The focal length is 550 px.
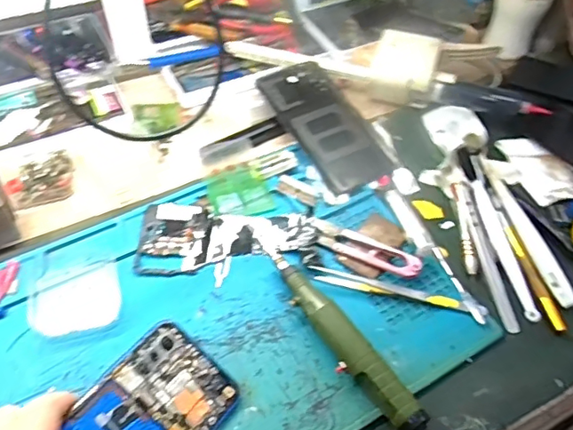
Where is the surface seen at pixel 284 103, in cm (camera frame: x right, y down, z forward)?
(-0.2, -10.8, 53.5)

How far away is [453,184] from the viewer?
0.488m

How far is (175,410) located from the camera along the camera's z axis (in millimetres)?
348

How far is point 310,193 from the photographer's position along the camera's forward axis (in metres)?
0.483

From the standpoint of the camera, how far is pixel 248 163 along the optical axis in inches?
19.75

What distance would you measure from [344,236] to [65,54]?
1.194 feet

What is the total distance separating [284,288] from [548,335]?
19.7 centimetres

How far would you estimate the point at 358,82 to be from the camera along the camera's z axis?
0.568 meters

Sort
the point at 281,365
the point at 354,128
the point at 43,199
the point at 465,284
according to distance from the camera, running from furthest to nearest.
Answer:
the point at 354,128 → the point at 43,199 → the point at 465,284 → the point at 281,365

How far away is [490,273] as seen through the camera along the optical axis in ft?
1.416

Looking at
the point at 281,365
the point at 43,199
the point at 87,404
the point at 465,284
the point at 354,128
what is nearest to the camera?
the point at 87,404

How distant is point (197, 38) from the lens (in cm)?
61.5

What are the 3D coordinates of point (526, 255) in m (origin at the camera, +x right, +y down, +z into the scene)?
(0.194, 0.033, 0.446)

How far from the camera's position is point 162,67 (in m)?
0.588

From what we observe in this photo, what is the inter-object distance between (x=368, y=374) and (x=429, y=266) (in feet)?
0.388

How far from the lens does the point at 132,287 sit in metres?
0.417

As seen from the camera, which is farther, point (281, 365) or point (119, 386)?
point (281, 365)

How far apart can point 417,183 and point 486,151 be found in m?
0.072

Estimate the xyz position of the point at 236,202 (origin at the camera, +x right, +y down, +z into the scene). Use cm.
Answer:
(-4.3, -1.1, 47.4)

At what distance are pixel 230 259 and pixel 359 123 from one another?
0.615ft

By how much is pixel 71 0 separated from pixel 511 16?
1.497 feet

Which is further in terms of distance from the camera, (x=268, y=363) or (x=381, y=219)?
(x=381, y=219)

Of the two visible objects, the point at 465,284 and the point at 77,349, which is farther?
the point at 465,284
